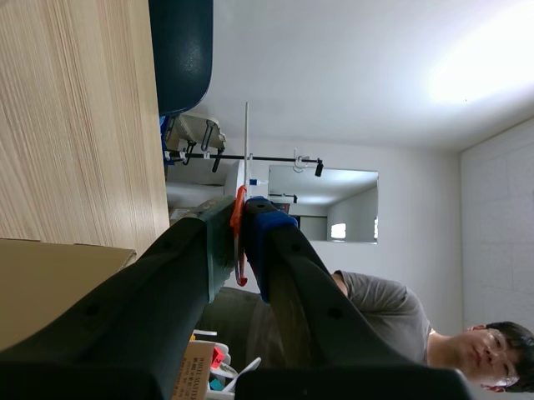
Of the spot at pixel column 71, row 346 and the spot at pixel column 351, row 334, the spot at pixel column 71, row 346 is lower.
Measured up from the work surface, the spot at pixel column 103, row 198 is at zero centimetres.
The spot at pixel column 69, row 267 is eight centimetres above the work surface.
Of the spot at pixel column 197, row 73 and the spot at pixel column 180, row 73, the spot at pixel column 197, row 73 is higher.
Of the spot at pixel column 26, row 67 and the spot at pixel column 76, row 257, the spot at pixel column 76, row 257 is higher.
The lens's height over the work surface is nineteen centimetres.
